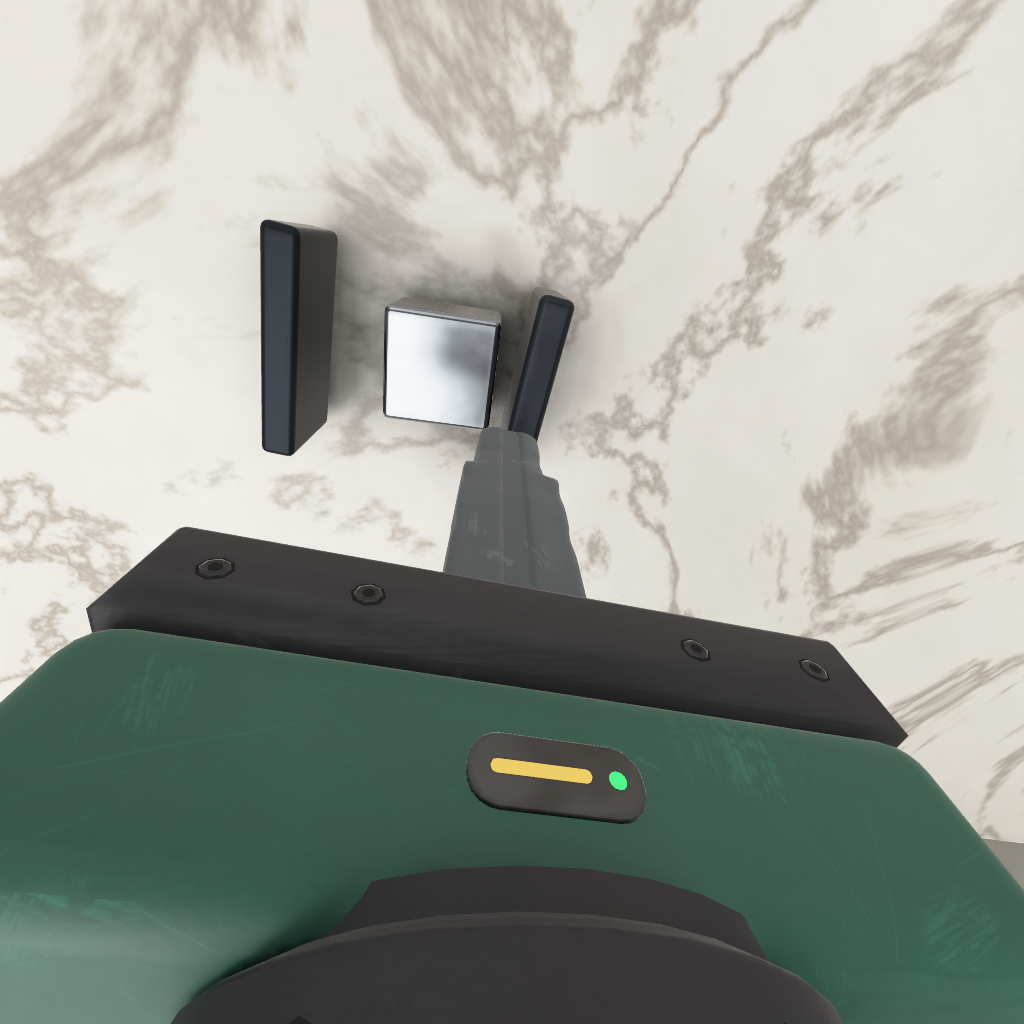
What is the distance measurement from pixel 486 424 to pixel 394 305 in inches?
2.51

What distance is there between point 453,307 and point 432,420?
5.3 centimetres

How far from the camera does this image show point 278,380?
192 mm

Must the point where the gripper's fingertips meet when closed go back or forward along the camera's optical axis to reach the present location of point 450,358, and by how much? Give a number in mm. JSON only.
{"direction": "forward", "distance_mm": 24}

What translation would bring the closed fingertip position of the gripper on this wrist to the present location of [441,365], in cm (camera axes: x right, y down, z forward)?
(-2.8, -4.4, 2.6)

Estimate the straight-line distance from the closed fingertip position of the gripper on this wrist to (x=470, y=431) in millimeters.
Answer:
88

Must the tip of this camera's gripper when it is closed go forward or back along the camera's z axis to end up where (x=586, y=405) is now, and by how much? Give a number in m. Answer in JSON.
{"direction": "forward", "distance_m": 0.077}

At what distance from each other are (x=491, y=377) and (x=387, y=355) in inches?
1.82

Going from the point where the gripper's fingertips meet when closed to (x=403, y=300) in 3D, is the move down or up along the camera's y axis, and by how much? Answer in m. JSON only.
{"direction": "up", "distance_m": 0.076}

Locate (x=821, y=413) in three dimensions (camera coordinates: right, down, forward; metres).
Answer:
(0.173, -0.055, 0.266)

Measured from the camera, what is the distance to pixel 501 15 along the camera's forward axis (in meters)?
0.186

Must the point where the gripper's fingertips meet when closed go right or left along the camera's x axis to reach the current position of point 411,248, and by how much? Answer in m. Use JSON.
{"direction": "left", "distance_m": 0.044}

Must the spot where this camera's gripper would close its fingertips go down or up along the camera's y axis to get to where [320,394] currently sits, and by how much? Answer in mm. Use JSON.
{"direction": "up", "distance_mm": 36}

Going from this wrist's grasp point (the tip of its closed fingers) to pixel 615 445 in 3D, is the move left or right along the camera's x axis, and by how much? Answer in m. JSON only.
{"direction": "right", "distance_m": 0.063}

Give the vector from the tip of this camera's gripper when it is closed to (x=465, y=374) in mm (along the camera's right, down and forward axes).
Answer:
(-17, -41, 28)

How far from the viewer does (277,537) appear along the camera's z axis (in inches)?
11.70

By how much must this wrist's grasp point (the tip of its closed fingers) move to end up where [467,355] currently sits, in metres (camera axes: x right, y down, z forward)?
(-0.016, -0.048, 0.024)

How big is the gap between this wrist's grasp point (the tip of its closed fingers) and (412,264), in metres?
0.115

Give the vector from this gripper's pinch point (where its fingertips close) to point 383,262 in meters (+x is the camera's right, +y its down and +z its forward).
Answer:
(-0.058, -0.098, 0.041)

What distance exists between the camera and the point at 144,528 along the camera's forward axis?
292mm
